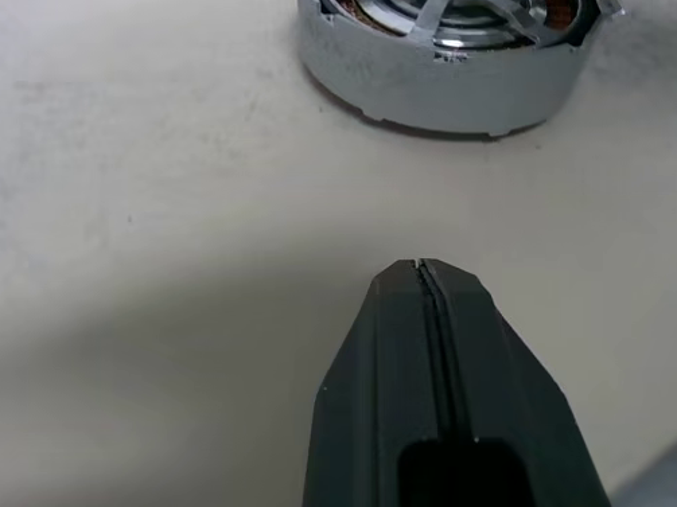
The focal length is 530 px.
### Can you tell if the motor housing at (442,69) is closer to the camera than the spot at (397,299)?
No.

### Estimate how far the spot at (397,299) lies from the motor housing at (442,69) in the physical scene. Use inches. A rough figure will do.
3 in.

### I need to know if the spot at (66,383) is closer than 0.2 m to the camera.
Yes.

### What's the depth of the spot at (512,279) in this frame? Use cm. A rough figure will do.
12 cm.

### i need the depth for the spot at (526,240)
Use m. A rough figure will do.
0.13 m.

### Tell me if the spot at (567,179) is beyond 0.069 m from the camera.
Yes.

